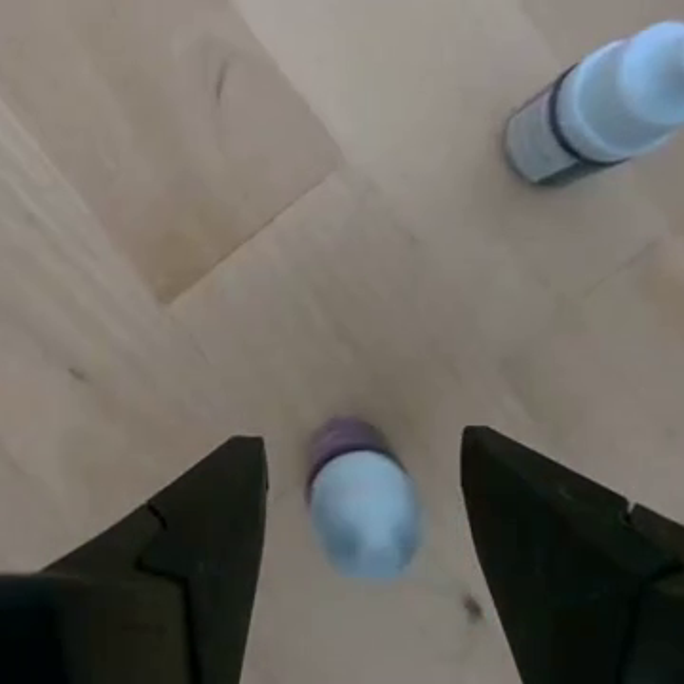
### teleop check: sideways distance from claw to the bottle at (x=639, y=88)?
3.5 centimeters right.

